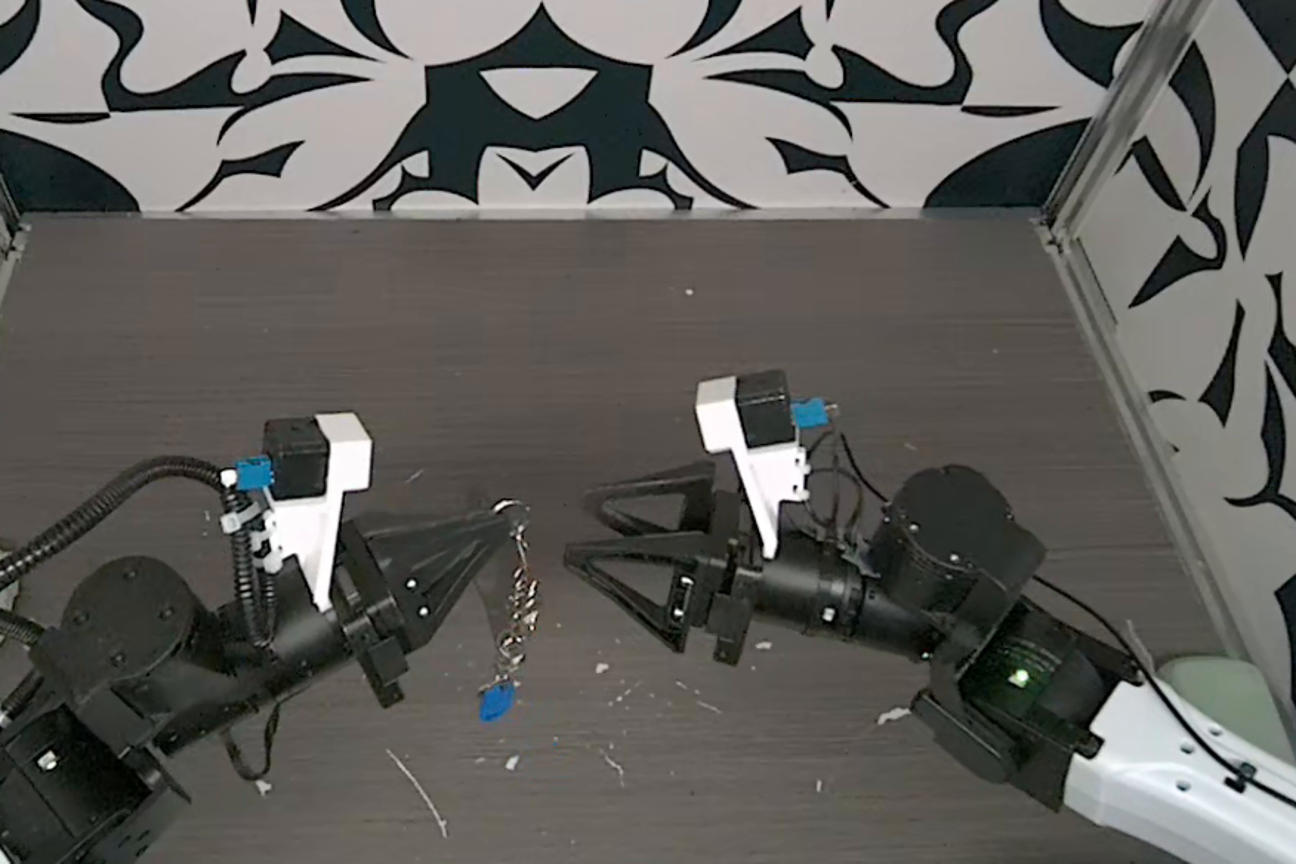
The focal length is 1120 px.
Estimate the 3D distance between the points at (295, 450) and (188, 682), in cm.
11.4
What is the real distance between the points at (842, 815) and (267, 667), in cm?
51.2
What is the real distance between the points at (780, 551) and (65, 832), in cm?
37.1
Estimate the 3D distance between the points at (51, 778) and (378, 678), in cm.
15.7
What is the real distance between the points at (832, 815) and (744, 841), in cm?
7.3
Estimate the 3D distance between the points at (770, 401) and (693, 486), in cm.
9.6
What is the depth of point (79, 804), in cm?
51.3
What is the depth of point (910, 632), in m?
0.580
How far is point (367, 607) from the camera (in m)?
0.533
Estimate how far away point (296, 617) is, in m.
0.556
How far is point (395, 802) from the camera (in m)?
0.851
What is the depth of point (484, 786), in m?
0.855
